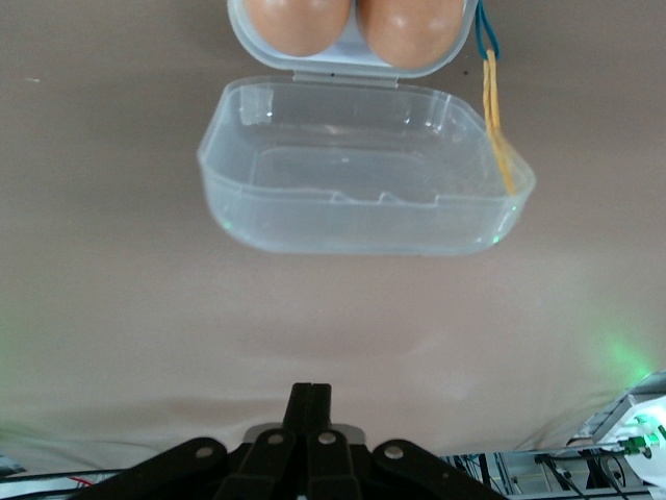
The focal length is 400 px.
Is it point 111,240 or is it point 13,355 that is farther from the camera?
point 13,355

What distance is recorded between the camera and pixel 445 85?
0.731 ft

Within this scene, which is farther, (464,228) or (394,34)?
(394,34)

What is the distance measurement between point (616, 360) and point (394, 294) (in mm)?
318

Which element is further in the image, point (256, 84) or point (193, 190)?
point (193, 190)

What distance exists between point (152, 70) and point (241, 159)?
0.09 meters

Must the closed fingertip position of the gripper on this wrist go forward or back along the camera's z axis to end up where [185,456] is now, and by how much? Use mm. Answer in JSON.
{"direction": "back", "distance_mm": 58}

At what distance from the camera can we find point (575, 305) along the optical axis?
384 mm

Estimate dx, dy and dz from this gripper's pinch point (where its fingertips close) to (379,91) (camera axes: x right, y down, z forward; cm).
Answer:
(3.0, -13.7, 2.0)

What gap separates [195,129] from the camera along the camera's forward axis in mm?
231

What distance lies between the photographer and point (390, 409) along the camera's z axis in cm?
51.6

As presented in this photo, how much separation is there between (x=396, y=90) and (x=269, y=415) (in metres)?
0.43

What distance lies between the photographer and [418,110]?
0.18 meters

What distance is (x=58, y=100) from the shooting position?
0.21 metres

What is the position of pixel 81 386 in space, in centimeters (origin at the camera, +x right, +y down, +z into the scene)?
(-26.7, 13.9, 41.8)

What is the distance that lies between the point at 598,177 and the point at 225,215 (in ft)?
0.89

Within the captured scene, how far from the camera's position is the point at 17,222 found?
0.871 ft

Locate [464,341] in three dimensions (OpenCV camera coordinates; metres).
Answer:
(0.132, 0.089, 0.413)

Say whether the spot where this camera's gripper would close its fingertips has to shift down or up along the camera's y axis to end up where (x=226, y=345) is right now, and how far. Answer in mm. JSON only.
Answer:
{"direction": "down", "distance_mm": 24}

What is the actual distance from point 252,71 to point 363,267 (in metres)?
0.17

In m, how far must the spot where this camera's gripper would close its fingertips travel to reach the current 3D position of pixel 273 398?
0.33

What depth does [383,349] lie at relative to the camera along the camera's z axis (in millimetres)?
412

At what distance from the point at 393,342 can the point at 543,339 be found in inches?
6.40

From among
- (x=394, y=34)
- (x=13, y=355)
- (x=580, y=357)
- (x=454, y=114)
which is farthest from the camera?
(x=580, y=357)

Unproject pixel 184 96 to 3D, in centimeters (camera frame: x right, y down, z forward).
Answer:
(-8.2, -8.6, 21.7)

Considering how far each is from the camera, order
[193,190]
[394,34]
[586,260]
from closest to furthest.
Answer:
[394,34], [193,190], [586,260]

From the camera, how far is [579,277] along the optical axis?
0.35 meters
